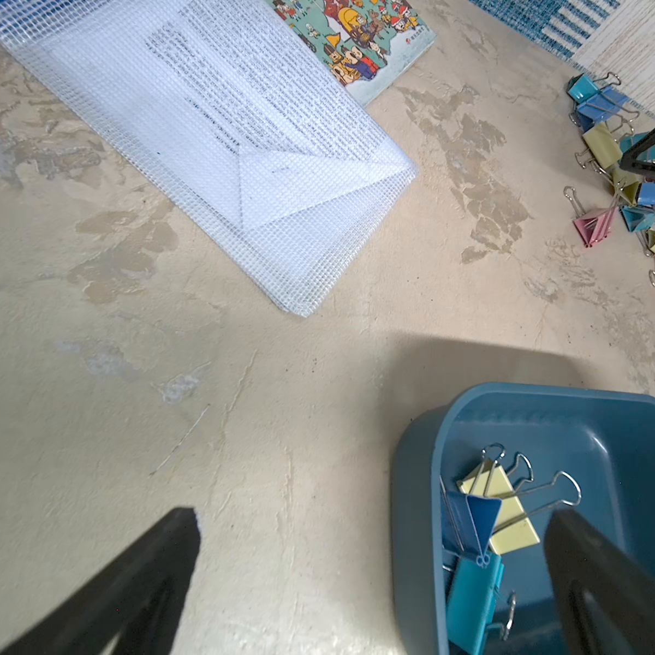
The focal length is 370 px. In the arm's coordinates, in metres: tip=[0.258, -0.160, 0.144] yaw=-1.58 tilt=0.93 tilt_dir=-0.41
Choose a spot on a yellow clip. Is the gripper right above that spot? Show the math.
Yellow clip: pixel (515, 537)
Going straight down, the gripper lands at: (272, 495)
Gap right in the image ≈ 0.154 m
Gap up in the image ≈ -0.028 m
Image right, in the arm's axes = (cos(yaw), sin(yaw)) = (cos(-1.58), sin(-1.58)) = (-0.009, -1.000)
Image up, in the arm's axes = (-sin(yaw), cos(yaw)) = (1.000, -0.009)
Move = gap right × image right + gap up × image up = 0.154 × (-0.009, -1.000) + (-0.028) × (1.000, -0.009) = (-0.029, -0.154) m
New position = tip + move = (0.258, -0.160) + (-0.029, -0.154) = (0.229, -0.314) m
Distance to move = √((-0.029)² + (-0.154)²) = 0.157 m
Lined up (within 0.02 m)? 0.157 ≥ 0.02, so no
